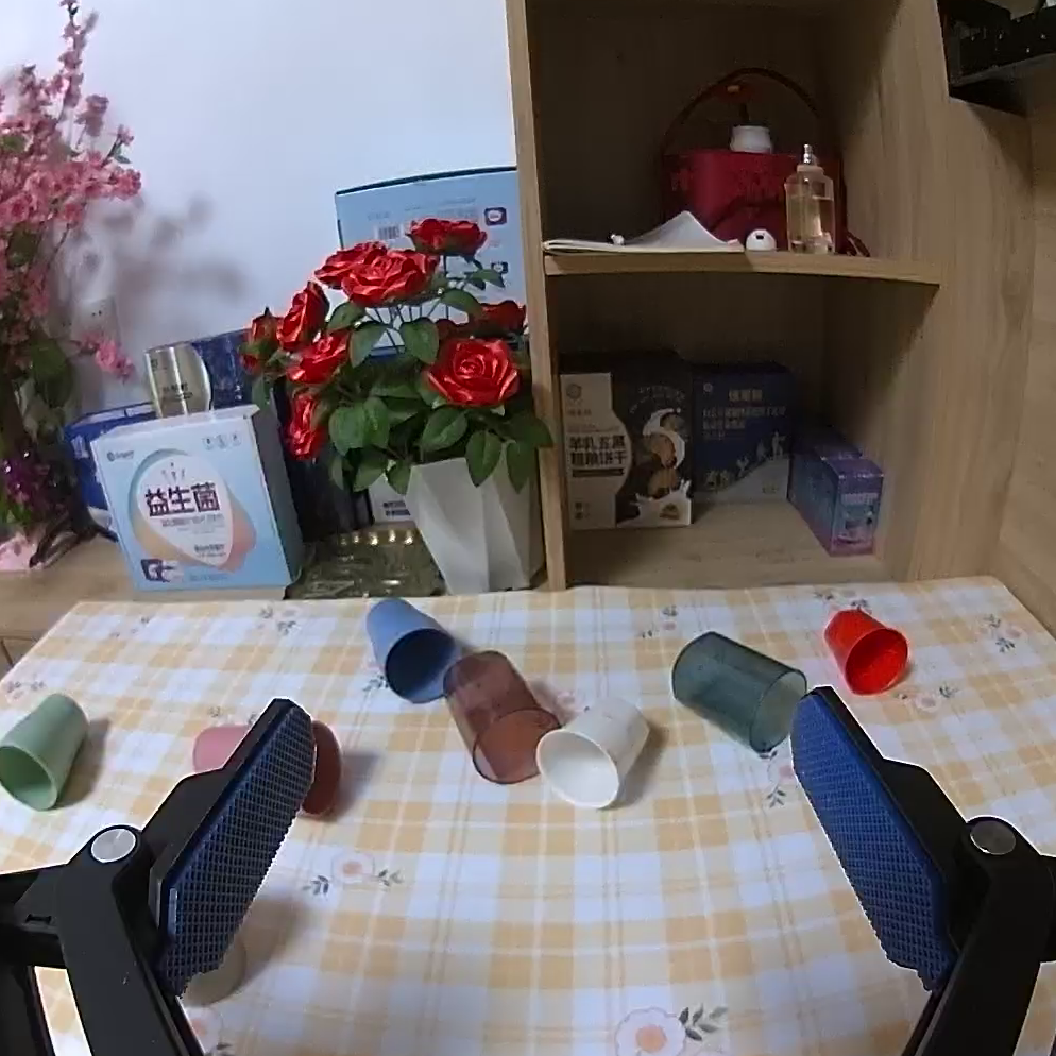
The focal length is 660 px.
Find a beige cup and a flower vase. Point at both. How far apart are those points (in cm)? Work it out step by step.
Beige cup: at (584, 761), depth ≈ 44.7 cm
Flower vase: at (483, 541), depth ≈ 71.1 cm
Offset across the image ≈ 18.1 cm
Depth offset = 71.1 − 44.7 = 26.4 cm
Straight-line distance = √(offset across the image² + depth offset²) = √(18.1² + 26.4²) = 32.0 cm
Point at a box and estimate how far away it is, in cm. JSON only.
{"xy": [200, 497], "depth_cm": 77.1}
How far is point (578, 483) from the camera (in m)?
0.879
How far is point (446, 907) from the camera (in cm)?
36.6
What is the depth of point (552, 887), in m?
0.379
